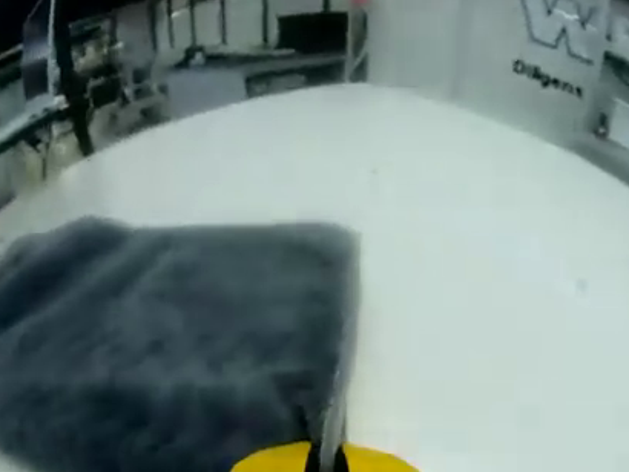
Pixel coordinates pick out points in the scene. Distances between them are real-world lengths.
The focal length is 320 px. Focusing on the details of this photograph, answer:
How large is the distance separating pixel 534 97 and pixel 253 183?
2.393 metres

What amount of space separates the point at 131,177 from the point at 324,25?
10.386 ft

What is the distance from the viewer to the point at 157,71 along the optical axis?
269.7cm

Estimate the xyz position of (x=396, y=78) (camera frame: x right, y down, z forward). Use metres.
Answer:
(0.637, -1.283, 2.344)

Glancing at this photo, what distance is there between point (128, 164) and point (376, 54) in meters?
2.464

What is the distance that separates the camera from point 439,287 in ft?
0.686

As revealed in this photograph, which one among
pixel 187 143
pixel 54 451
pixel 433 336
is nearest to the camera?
pixel 54 451

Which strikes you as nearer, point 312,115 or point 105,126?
point 312,115

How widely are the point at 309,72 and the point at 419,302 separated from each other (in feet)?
7.927

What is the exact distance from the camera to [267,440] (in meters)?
0.102

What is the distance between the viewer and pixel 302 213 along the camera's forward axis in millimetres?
282

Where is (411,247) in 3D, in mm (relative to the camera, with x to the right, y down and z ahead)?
(75, 7, 245)

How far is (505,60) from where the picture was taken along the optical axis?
71.01 inches

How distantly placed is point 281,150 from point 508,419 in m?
0.375

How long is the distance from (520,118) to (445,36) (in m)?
0.808

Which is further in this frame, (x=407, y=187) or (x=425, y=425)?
(x=407, y=187)

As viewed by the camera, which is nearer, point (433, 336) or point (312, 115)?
point (433, 336)

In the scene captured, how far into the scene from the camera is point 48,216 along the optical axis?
0.315 m

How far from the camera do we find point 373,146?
42.8 cm

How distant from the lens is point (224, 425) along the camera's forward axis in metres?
0.107

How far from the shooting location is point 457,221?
0.915 ft

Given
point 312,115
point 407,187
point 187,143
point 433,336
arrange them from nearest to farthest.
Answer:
point 433,336 → point 407,187 → point 187,143 → point 312,115

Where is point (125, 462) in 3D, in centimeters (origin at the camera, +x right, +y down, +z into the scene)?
(-7.8, 8.6, 9.0)
